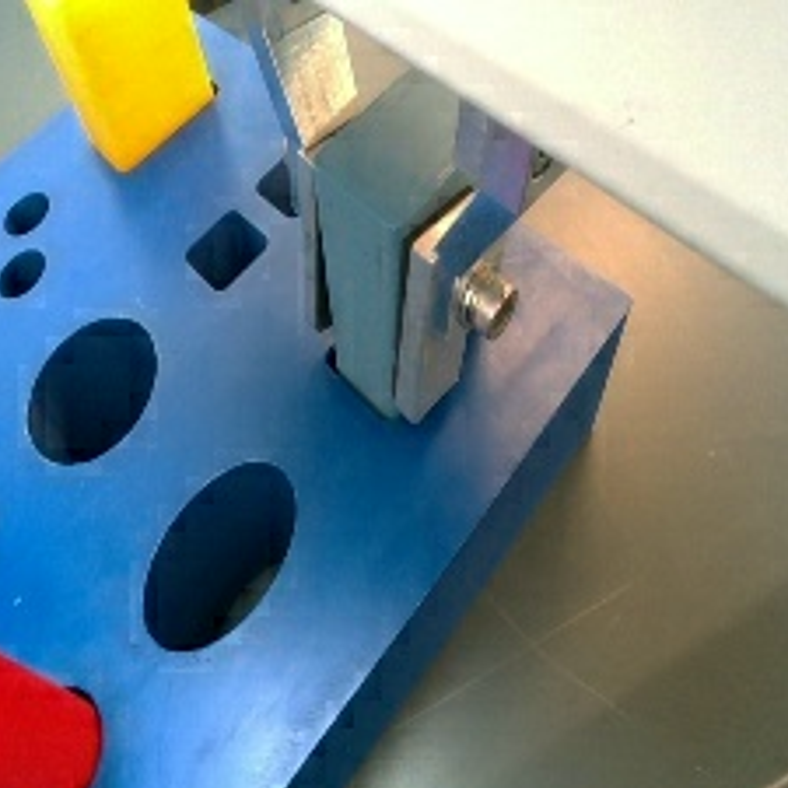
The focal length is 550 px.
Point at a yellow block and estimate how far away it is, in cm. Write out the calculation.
Pixel: (134, 71)
Edge pixels: (67, 91), (194, 32)
Apparent span = √((194 − 67)² + (91 − 32)²) = 140 px
Actual span ≈ 5.1 cm
Distance = focal length × actual span / apparent span = 550 × 5.1 / 140 = 20.0 cm
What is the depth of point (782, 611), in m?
0.163
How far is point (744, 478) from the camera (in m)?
0.181
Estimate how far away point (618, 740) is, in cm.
15.6
